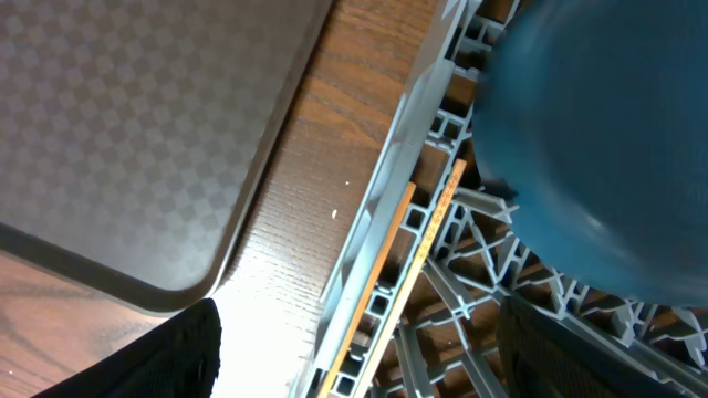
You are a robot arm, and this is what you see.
The lateral correction needed for the large dark blue bowl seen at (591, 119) is to the right.
